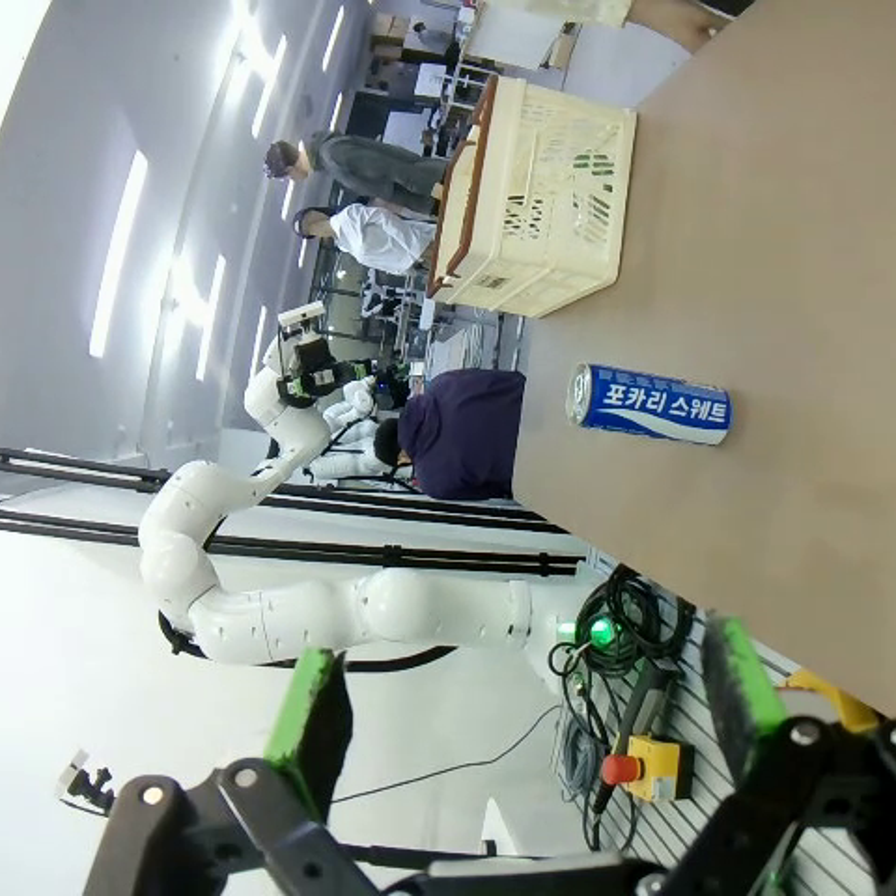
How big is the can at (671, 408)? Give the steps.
True size ≈ 13.7 cm
Edges: (570, 393), (732, 418)
Apparent size = √((732 − 570)² + (418 − 393)²) = 164 px
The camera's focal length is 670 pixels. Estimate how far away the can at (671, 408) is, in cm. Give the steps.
Distance = focal length × true size / apparent size = 670 × 13.7 / 164 = 56.0 cm
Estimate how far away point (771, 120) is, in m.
0.515
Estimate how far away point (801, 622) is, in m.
0.425
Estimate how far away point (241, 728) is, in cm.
138.1
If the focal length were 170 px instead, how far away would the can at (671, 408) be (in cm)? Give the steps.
Distance = focal length × true size / apparent size = 170 × 13.7 / 164 = 14.2 cm
